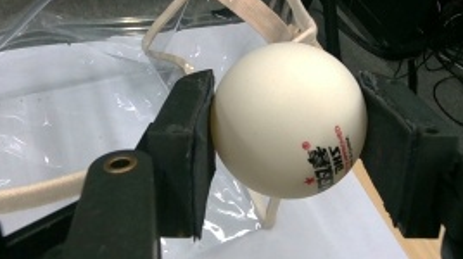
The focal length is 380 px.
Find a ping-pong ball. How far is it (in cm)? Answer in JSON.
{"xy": [287, 109], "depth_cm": 8.3}
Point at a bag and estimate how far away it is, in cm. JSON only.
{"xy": [101, 44], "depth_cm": 41.7}
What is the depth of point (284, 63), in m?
0.090
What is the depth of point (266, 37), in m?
0.343
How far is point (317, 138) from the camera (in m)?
0.082
